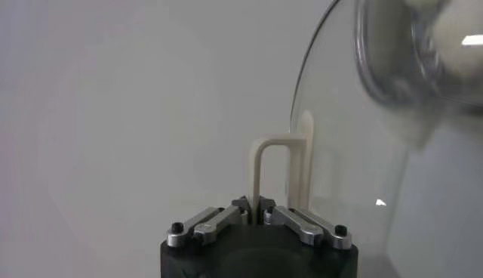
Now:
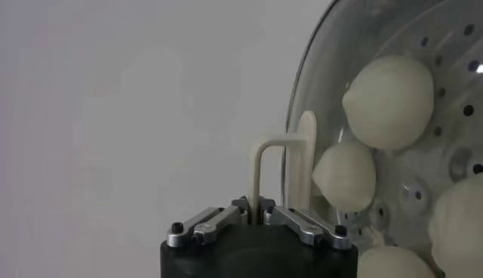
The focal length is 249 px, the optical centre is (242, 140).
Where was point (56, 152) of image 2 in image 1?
[136, 15]
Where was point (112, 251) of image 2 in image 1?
[184, 113]
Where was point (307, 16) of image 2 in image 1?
out of view
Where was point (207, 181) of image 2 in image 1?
[271, 45]
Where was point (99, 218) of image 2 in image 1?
[173, 80]
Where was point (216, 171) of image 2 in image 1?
[280, 33]
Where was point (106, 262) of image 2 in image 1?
[179, 122]
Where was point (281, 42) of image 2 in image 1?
out of view
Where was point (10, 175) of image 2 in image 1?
[102, 37]
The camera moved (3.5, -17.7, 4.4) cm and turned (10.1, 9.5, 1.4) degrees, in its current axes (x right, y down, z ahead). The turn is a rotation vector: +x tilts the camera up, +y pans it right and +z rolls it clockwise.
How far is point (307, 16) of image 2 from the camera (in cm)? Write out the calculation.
In image 1: out of view, so can't triangulate
Depth ≈ 44.0 cm
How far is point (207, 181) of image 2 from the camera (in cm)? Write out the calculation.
In image 1: (271, 45)
Lens distortion: small
Without the rotation = (271, 45) rotated by (-10.1, -9.5, -1.4) degrees = (227, 93)
Disparity in y = 93 - 181 = -88 px
Pixels from centre = 93 - 140 = -47 px
Depth = (focal length · move down - pixels from centre · move ahead) / disparity = (249 · (-17.7) - (-47) · 4.4) / (-88) = (-4407.3 - (-206.8)) / (-88) = -4200.5 / (-88) = 47.7 cm
